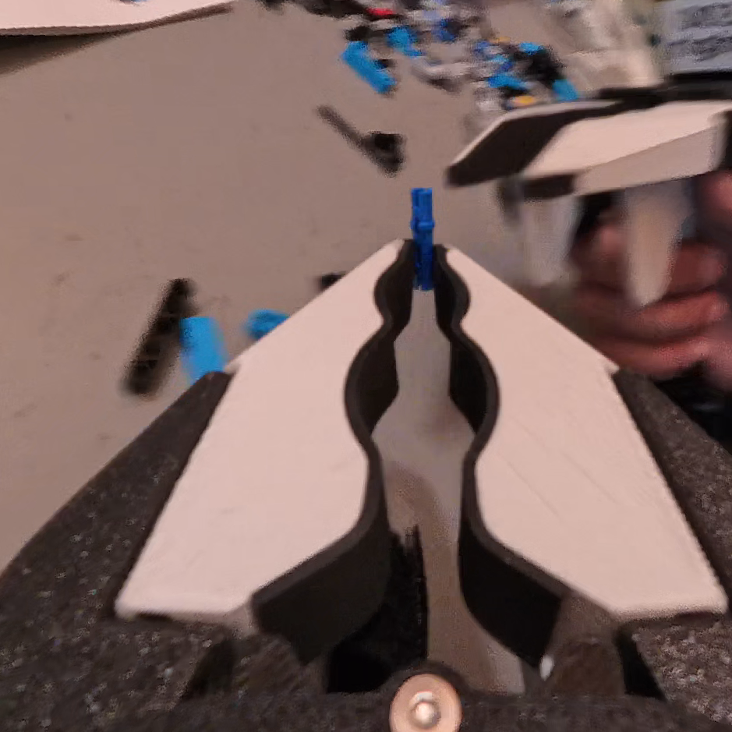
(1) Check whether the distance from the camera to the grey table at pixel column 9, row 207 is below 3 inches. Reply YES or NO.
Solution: NO
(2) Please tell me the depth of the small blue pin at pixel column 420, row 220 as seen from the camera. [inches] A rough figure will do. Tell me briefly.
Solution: Somewhere near 6 inches.
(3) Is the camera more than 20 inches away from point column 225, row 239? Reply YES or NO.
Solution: NO
